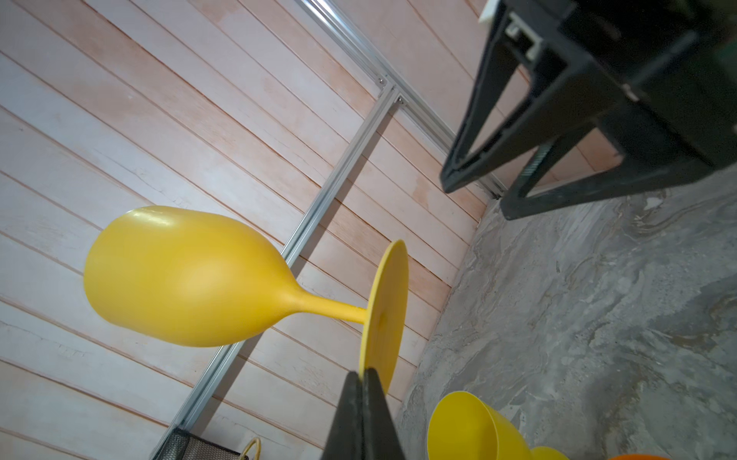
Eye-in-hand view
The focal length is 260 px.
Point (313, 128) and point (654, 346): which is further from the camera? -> point (313, 128)
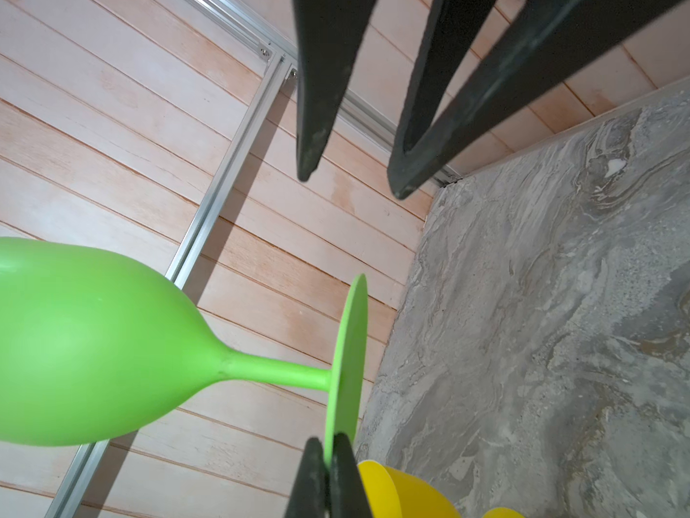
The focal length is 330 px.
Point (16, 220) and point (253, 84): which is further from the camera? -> point (253, 84)
